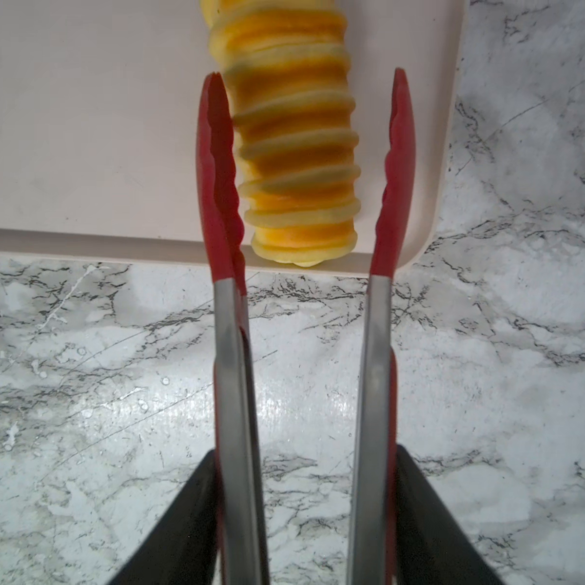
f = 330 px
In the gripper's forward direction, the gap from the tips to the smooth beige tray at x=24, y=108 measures thirteen centimetres.
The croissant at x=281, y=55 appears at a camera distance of thirteen centimetres.
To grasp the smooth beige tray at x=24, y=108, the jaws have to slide left.
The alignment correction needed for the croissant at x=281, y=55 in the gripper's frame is one centimetre left and eleven centimetres up.
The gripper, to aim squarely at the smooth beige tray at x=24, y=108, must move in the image up.
